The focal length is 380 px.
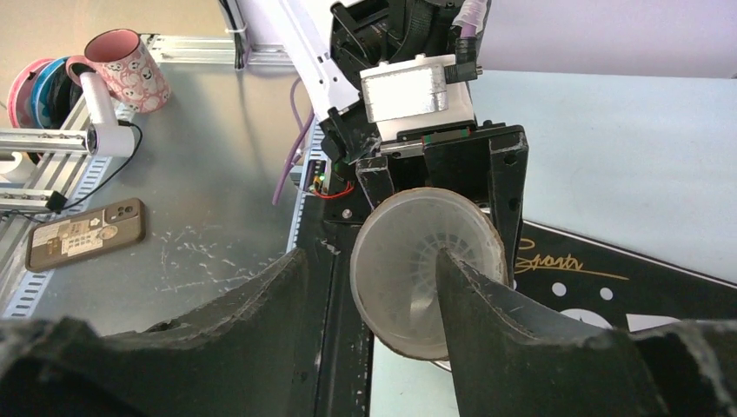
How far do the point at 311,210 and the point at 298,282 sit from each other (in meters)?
0.459

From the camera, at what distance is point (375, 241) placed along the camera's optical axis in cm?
15.8

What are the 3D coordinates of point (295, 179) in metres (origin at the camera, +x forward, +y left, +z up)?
(0.616, 0.126, 0.049)

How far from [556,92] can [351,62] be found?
20.83 inches

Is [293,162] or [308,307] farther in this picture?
[293,162]

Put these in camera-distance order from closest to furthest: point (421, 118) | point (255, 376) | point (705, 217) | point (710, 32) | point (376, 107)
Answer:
point (255, 376) → point (376, 107) → point (421, 118) → point (705, 217) → point (710, 32)

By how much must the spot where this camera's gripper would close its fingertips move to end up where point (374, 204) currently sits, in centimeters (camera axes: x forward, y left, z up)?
(10.1, -0.2, 2.1)

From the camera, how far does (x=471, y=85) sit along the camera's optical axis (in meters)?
0.718

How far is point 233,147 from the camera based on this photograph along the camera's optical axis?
25.76 inches

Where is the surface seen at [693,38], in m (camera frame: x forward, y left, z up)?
(0.694, -0.603, 0.320)

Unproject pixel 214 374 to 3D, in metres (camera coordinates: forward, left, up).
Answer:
(0.063, 0.027, -0.028)

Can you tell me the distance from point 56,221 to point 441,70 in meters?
0.659

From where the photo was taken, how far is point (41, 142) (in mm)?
644

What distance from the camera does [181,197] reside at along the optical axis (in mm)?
602

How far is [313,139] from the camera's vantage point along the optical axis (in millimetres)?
655

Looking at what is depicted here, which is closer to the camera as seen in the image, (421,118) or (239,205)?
(421,118)

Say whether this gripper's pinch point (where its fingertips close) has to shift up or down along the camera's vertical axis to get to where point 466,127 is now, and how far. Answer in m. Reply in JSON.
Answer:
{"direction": "up", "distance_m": 0.069}

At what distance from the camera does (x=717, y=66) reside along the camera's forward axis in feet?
2.418

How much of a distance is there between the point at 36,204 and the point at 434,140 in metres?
0.660

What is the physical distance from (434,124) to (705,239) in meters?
0.560

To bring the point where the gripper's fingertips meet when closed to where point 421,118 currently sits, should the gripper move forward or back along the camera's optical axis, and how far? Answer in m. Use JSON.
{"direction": "forward", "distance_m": 0.084}

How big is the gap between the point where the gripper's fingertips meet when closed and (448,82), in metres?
0.096

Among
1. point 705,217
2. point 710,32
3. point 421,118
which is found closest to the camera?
point 421,118

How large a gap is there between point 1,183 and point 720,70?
134.5 cm

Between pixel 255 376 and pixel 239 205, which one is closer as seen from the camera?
pixel 255 376

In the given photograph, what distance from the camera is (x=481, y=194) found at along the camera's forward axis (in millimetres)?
260

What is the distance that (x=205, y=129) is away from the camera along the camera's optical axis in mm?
678
